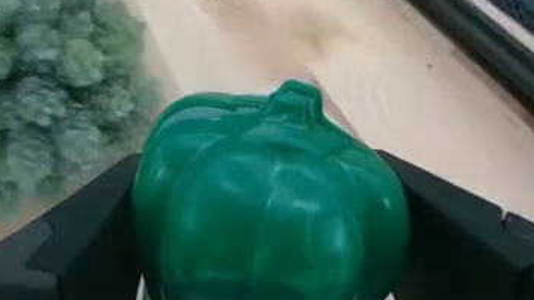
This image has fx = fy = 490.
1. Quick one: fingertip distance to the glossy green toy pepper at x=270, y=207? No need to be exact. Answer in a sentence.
The gap from the gripper tips to the glossy green toy pepper at x=270, y=207 is around 4 centimeters.
